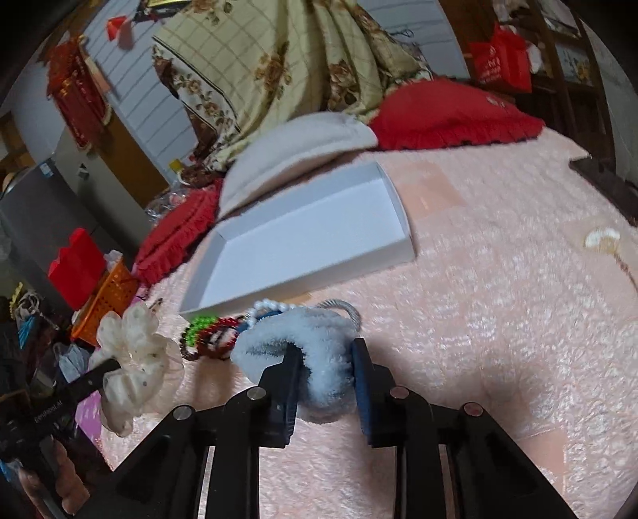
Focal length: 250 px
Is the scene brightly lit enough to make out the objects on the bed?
Yes, it's well lit
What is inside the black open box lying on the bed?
The box is white, and it looks empty
Check whether the distance from the camera to the fluffy light-blue scrunchie seen at (303, 343) exceeds 20 centimeters. (Y/N)
N
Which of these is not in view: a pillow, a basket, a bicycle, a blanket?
Bicycle
